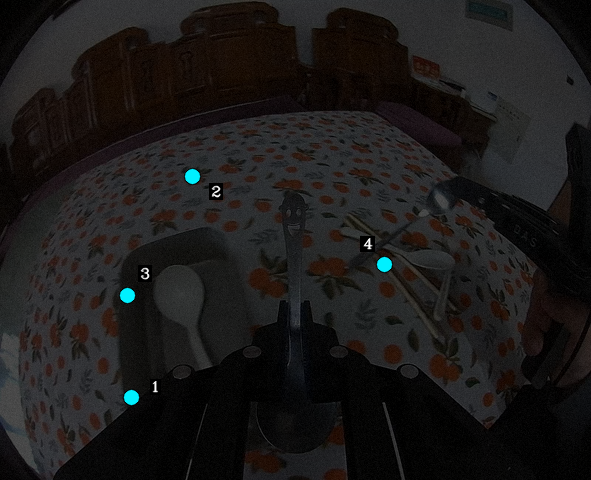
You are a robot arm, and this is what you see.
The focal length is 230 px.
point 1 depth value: 119mm
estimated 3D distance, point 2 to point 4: 355mm
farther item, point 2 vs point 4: point 2
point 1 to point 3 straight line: 105mm
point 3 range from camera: 183mm
